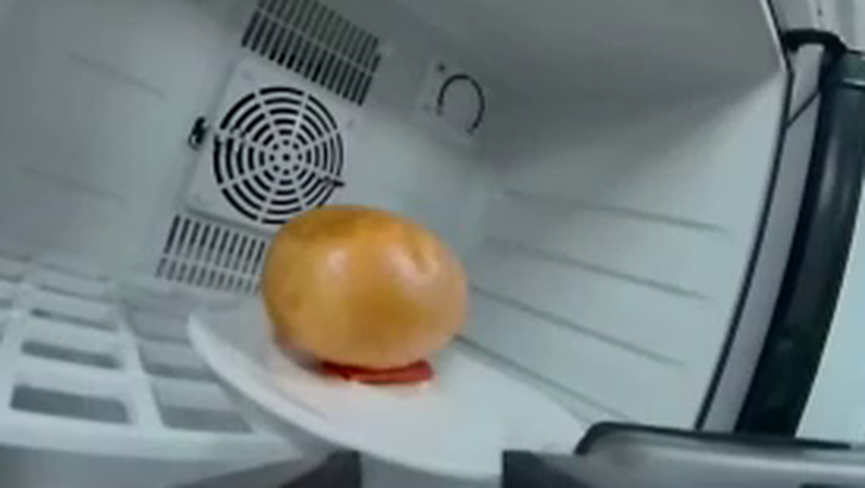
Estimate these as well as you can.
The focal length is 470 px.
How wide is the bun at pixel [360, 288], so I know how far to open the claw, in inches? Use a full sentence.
A gripper closing on the bun at pixel [360, 288] needs an opening of about 2.5 in.
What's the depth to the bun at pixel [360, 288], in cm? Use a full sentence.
From the lens, the bun at pixel [360, 288] is about 13.6 cm away.
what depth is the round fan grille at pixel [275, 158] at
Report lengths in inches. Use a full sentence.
The round fan grille at pixel [275, 158] lies at roughly 10.5 in from the camera.
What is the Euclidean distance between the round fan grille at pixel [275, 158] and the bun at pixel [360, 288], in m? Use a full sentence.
The actual distance between the round fan grille at pixel [275, 158] and the bun at pixel [360, 288] is close to 0.159 m.
